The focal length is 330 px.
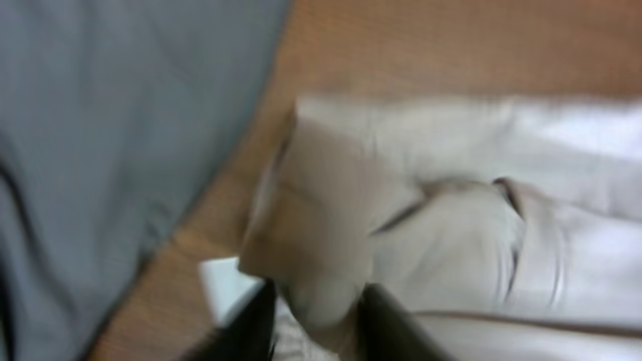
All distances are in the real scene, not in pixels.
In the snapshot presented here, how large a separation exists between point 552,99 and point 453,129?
0.232 ft

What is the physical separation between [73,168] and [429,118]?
20.0 centimetres

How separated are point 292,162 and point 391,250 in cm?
7.5

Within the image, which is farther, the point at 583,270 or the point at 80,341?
the point at 583,270

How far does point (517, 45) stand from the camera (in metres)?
0.209

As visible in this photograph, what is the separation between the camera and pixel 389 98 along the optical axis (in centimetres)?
20.6

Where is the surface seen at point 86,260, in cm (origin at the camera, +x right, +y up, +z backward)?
(-12.3, -4.1, -16.9)

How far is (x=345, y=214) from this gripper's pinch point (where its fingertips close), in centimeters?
8.9

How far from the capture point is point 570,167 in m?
0.199

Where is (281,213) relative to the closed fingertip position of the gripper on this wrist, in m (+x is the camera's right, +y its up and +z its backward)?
(-0.022, 0.016, -0.085)

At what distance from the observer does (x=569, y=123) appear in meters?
0.202

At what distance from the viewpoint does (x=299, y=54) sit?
0.205 metres

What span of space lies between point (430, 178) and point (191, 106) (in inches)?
5.65

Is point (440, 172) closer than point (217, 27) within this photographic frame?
No

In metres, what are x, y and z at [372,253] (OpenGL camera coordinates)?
(0.028, -0.041, -0.184)

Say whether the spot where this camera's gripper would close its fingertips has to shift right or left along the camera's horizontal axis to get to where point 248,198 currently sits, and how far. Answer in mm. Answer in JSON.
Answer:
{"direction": "left", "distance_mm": 45}

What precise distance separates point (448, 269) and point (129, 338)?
0.650 ft

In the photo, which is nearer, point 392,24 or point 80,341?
point 80,341

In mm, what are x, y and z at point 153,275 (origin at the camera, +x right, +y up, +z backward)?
(-104, -58, -200)

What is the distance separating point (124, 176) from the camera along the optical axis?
6.63 inches

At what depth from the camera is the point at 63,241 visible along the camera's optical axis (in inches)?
6.56

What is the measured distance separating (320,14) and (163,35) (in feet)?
0.312

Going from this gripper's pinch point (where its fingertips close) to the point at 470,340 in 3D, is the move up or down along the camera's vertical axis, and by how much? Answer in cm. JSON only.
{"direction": "down", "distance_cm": 6.1}

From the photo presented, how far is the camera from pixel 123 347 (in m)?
0.199

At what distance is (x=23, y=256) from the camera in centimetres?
16.2
